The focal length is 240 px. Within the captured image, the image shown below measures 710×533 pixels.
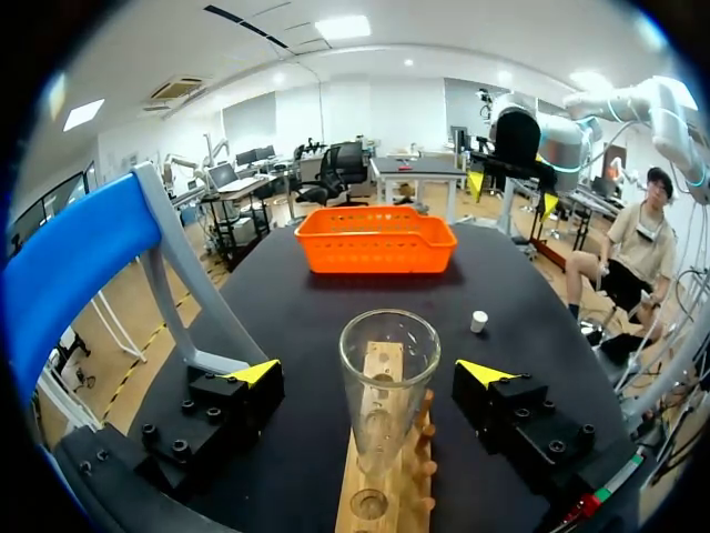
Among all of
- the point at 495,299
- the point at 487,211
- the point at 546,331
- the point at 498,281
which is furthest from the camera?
the point at 487,211

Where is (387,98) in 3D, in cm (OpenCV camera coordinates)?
(43.7, -366.6, 377.4)

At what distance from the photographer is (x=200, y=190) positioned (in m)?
2.447

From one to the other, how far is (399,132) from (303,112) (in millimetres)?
2159

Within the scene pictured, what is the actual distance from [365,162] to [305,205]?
1.101m

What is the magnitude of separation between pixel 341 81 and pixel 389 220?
196.79 inches

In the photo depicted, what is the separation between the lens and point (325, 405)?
23.2 cm

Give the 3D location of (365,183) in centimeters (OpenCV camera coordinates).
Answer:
(-1.2, -153.7, 364.2)

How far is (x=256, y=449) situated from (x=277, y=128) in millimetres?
5788

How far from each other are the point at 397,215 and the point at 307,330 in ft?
1.055

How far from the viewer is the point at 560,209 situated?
7.864 ft

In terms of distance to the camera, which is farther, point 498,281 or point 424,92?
point 424,92

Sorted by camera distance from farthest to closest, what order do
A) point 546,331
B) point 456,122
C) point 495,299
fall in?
1. point 456,122
2. point 495,299
3. point 546,331

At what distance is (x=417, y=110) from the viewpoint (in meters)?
3.890

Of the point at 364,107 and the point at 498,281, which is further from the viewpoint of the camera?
the point at 364,107

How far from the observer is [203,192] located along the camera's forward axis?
2.442 meters

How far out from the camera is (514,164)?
0.264m

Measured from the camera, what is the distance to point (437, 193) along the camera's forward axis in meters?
3.850

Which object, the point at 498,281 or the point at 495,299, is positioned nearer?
the point at 495,299

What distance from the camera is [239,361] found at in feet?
0.875

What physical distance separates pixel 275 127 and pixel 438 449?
19.313 feet

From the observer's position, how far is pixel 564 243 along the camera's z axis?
89.29 inches

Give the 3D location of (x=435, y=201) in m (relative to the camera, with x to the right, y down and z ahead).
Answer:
(1.080, -1.192, 3.440)
